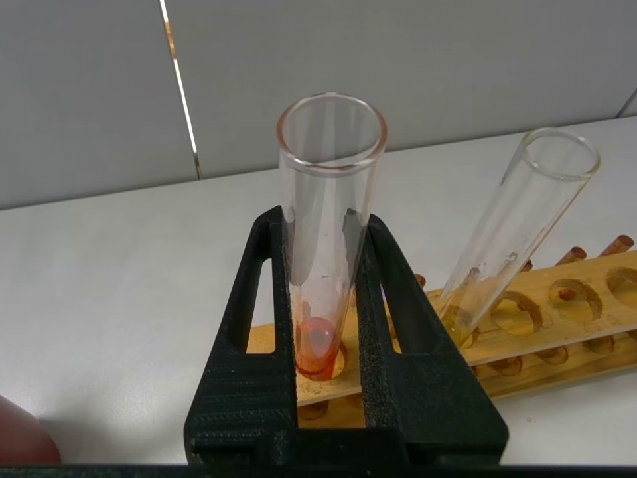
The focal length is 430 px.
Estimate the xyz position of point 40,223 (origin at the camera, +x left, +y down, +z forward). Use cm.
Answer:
(22.5, -1.3, 32.6)

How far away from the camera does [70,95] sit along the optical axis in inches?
10.93

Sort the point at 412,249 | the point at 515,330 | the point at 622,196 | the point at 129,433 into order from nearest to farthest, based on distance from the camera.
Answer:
the point at 515,330 < the point at 129,433 < the point at 412,249 < the point at 622,196

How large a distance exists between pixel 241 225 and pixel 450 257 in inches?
6.28

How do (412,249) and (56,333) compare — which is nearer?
(56,333)

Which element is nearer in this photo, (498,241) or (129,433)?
(498,241)

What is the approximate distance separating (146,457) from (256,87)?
25.1cm

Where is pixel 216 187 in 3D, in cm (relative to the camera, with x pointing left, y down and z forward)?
(8.7, -4.4, 35.8)

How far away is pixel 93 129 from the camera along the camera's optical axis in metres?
0.304

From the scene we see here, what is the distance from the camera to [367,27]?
295 millimetres

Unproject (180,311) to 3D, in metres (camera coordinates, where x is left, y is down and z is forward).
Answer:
(0.095, 0.049, 0.287)

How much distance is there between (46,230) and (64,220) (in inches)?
0.62

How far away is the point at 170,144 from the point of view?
33.1 cm

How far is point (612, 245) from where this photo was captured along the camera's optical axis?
0.250 meters

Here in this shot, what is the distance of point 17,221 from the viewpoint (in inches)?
12.85

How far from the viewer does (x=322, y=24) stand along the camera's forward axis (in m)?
0.285

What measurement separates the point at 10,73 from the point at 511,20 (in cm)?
34.7

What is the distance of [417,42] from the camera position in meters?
0.316

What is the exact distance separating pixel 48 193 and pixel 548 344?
0.367m

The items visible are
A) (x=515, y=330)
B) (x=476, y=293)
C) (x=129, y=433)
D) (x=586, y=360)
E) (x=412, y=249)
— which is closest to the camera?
(x=476, y=293)

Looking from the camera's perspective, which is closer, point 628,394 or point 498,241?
point 498,241

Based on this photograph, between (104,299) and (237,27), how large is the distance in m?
0.205

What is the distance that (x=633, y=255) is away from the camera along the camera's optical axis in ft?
0.734
